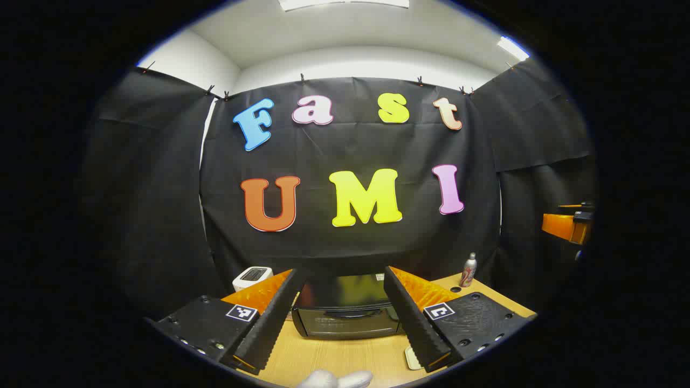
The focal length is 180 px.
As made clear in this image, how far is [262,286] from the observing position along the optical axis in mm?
100

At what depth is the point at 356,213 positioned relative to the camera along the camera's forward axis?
769 mm

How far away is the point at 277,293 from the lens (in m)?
0.10

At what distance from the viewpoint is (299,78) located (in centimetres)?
82.0

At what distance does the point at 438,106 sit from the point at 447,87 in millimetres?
322

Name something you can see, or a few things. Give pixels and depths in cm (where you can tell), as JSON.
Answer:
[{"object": "small can", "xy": [469, 269], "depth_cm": 47.9}, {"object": "black electric oven", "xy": [345, 318], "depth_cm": 29.7}, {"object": "wooden table", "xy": [345, 358]}, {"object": "white toaster", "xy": [252, 276], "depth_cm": 52.2}, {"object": "white glove", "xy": [317, 380]}]

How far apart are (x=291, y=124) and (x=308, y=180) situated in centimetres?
34.9

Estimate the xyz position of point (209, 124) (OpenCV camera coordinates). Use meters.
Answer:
(-0.820, -0.511, 0.717)

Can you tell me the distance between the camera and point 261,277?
20.44 inches

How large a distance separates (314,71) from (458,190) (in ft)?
3.93

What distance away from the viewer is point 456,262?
2.427 feet

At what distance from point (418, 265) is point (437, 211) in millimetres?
319

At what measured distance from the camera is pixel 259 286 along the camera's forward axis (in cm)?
10.0

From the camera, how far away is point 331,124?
0.78 metres

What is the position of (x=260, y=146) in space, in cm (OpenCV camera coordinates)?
(-42.6, -29.7, 76.5)
